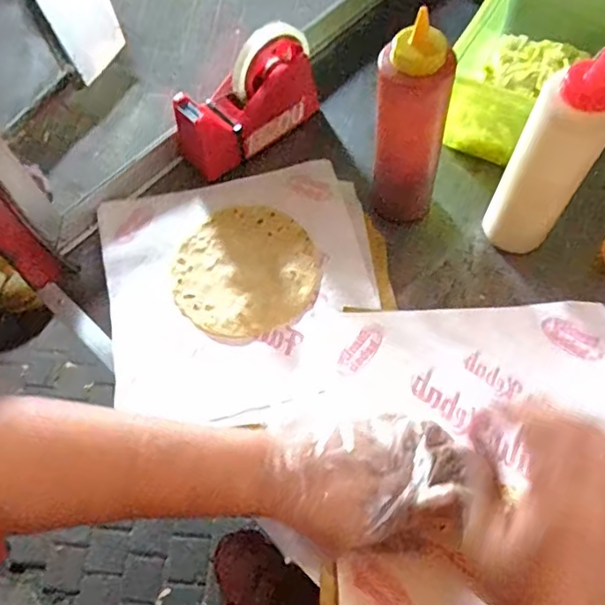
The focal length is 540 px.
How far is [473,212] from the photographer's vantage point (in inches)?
21.52

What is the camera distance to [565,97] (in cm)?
37.7

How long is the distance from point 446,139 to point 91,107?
1651 millimetres

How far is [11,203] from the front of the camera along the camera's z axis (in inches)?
18.39

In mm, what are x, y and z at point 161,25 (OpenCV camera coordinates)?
(-532, -1049, 2038)

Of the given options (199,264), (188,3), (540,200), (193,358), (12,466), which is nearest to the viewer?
(12,466)

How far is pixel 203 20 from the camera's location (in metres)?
2.109

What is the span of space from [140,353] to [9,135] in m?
1.452

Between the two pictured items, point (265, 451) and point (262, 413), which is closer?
point (265, 451)

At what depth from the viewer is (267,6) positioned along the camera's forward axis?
7.096ft

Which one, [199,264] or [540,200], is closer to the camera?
[540,200]

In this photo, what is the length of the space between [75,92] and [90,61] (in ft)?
0.364

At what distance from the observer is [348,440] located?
0.383 m

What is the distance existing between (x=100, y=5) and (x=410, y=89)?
1657 millimetres

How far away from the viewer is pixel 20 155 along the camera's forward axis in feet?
5.667

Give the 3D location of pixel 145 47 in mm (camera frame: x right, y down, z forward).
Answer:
(-574, -937, 1978)

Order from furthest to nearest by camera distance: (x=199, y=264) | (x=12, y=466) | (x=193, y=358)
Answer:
1. (x=199, y=264)
2. (x=193, y=358)
3. (x=12, y=466)

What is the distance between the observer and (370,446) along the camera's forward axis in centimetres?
38.2

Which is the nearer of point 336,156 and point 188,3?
point 336,156

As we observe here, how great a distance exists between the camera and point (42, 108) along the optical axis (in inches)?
66.07

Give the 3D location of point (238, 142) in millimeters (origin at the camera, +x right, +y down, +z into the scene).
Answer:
(-67, -167, 562)

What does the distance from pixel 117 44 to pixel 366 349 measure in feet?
5.756

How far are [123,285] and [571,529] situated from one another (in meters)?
0.428
